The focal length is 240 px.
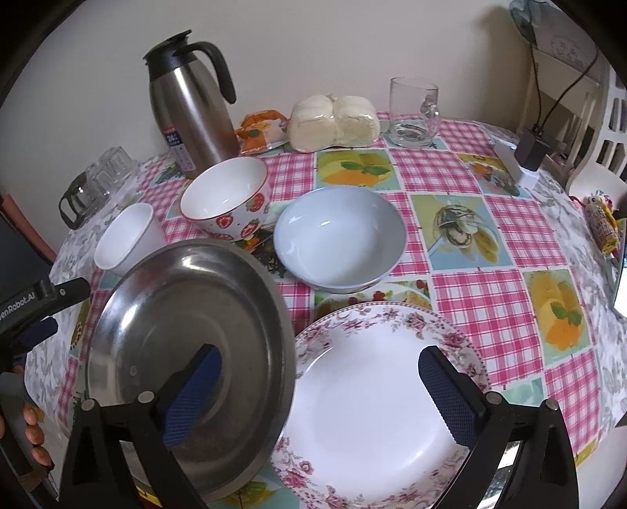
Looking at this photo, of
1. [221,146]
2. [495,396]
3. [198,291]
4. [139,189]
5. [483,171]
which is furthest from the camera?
[139,189]

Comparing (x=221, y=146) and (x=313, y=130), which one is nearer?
(x=313, y=130)

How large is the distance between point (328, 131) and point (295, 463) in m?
0.41

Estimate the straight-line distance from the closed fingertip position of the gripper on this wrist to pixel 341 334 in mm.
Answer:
69

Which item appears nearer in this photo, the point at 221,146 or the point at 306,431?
the point at 306,431

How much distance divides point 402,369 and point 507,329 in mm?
125

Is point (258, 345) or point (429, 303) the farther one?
point (429, 303)

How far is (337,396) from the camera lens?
0.18 m

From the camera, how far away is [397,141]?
35.5cm

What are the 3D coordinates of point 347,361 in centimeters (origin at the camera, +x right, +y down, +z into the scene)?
(2.4, 7.0, 18.9)

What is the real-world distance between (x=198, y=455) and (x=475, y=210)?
0.40m

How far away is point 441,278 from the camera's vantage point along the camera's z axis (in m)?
0.22

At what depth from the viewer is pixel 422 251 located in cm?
24.3

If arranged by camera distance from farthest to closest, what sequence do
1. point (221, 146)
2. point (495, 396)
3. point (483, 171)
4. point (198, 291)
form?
point (221, 146) > point (483, 171) > point (198, 291) > point (495, 396)

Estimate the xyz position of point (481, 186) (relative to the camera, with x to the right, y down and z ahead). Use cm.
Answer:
(24.6, -13.5, 28.2)

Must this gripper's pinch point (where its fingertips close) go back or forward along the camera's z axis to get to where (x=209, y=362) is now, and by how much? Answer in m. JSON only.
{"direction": "back", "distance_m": 0.033}

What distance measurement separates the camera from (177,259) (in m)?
0.21

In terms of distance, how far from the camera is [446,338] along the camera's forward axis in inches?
6.82

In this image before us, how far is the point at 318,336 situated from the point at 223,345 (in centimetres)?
8.1

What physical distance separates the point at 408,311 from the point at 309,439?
5.15 inches

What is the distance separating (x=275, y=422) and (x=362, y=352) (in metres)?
0.10

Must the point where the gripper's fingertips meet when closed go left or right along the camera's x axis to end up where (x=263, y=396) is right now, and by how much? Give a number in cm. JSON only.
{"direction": "left", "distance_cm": 4.1}

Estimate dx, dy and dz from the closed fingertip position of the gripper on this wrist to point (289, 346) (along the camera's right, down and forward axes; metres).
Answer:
(-0.019, 0.008, 0.017)

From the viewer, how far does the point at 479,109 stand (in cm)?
39.9

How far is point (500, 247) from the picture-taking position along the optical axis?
231 mm

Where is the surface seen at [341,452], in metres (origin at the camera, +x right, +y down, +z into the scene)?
(0.018, 0.138, 0.152)

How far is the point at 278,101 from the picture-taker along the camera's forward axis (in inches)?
16.98
